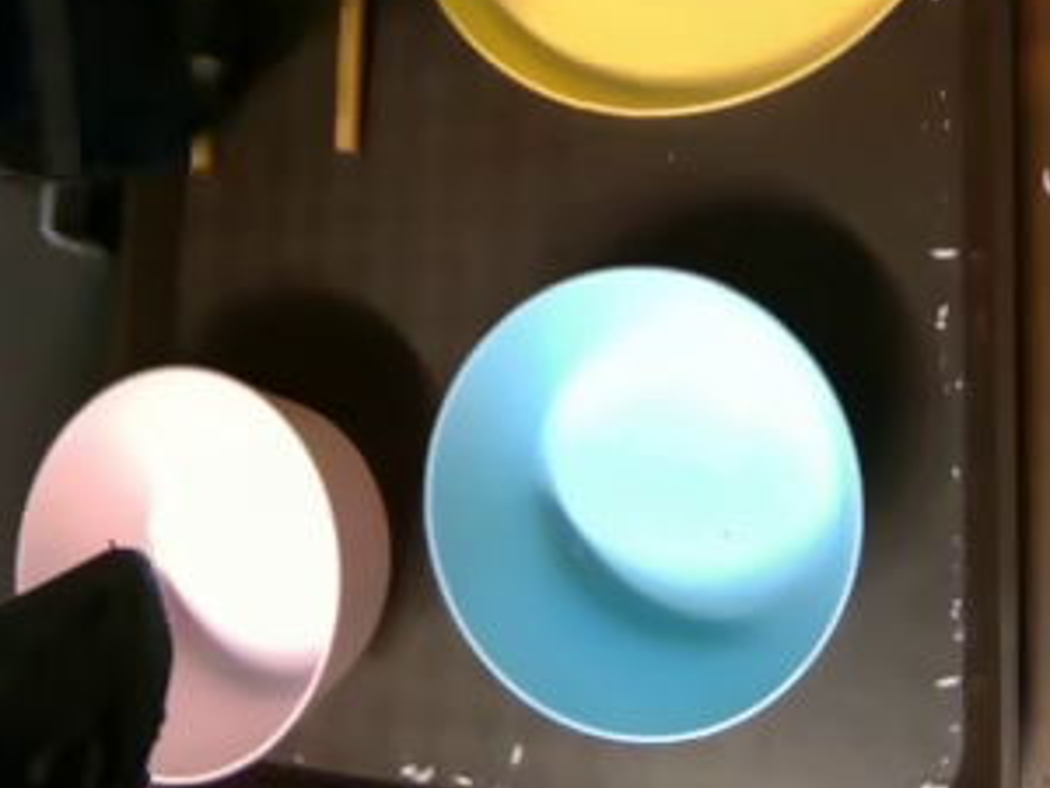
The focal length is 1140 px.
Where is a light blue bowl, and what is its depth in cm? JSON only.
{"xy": [642, 488], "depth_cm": 33.6}
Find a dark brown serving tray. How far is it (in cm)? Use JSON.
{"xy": [957, 316], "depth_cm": 31.6}
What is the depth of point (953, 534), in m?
0.309
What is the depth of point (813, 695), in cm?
31.6
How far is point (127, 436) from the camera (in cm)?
35.4
